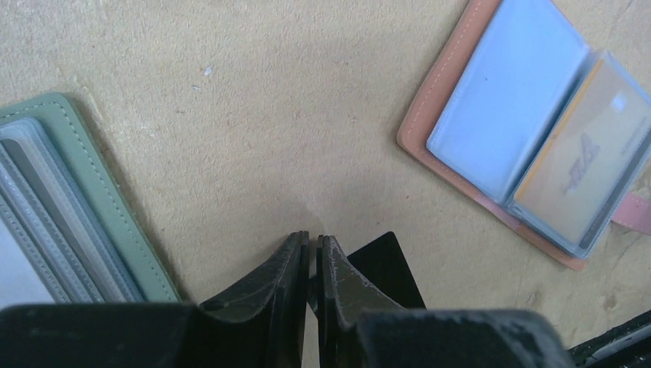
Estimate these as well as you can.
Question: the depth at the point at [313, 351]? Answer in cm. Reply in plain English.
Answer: The camera is separated from the point at [313, 351] by 17cm.

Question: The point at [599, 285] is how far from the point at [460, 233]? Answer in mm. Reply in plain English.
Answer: The segment joining the point at [460, 233] and the point at [599, 285] has a length of 129mm.

